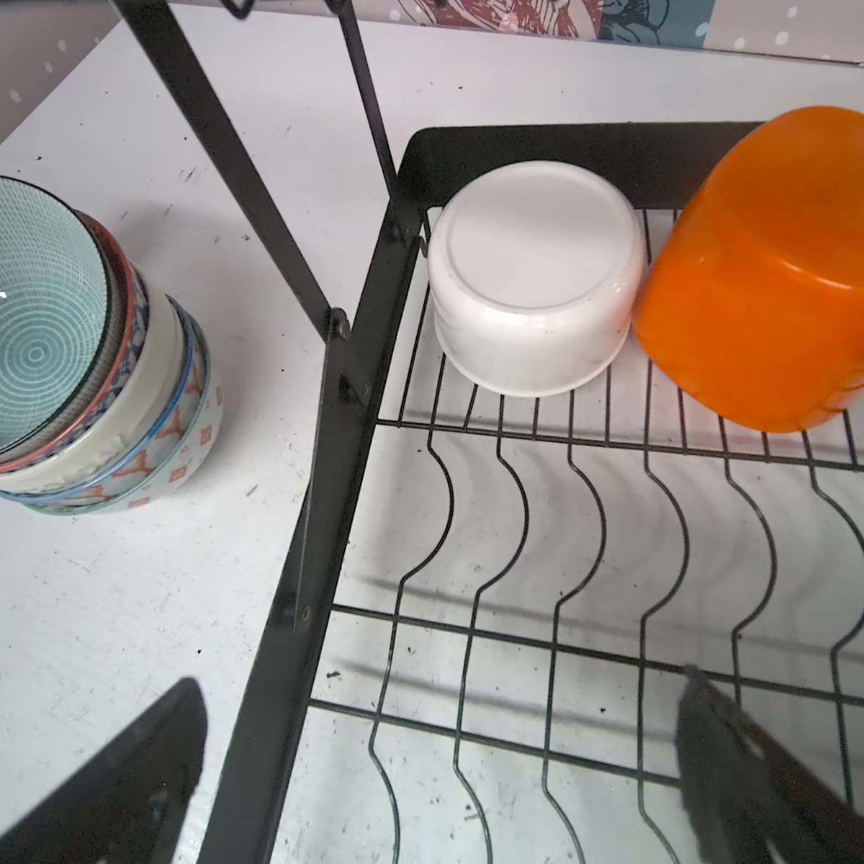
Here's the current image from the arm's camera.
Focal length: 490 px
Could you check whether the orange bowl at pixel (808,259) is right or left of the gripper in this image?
right
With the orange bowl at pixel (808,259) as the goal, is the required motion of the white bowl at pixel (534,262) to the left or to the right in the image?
right
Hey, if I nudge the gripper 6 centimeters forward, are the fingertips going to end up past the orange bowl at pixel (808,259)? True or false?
False
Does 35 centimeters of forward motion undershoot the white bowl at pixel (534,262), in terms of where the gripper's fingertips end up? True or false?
False
